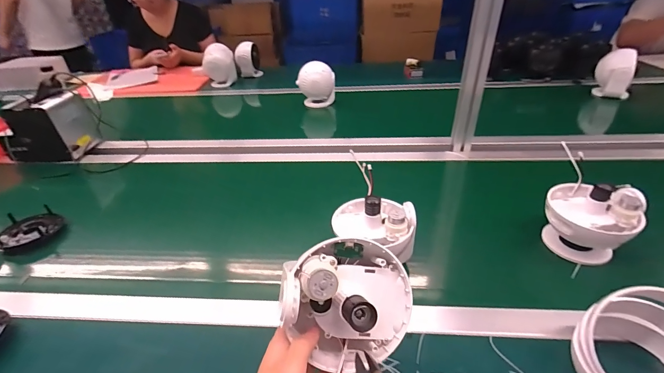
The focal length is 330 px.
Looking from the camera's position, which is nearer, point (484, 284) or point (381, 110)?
point (484, 284)

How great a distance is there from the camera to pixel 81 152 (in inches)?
33.88

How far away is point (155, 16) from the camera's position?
162.1 cm

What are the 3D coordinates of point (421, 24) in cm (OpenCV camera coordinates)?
(65.6, -119.6, 247.2)

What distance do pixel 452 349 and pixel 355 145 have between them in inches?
24.75

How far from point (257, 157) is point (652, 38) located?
1.740 metres

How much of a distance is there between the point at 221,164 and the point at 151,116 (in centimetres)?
86.2

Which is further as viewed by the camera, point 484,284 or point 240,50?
point 240,50

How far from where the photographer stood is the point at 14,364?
398 mm

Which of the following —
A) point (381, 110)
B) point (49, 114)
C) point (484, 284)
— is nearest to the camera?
point (49, 114)

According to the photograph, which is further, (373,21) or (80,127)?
(373,21)

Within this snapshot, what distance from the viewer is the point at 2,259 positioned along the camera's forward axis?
0.588 meters

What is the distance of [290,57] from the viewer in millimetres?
2313

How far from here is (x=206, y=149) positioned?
36.35 inches

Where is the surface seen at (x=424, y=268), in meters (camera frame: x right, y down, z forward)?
(0.288, 0.255, 1.014)

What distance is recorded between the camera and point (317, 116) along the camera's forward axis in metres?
1.147

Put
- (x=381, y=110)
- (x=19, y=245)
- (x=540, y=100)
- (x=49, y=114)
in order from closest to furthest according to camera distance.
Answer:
(x=19, y=245)
(x=49, y=114)
(x=381, y=110)
(x=540, y=100)

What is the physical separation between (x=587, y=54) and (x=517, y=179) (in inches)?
25.60

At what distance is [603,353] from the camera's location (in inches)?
15.95

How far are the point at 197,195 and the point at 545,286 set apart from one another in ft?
3.121

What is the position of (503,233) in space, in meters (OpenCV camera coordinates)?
(0.491, 0.137, 0.940)

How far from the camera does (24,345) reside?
0.416 metres

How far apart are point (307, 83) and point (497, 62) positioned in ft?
3.010
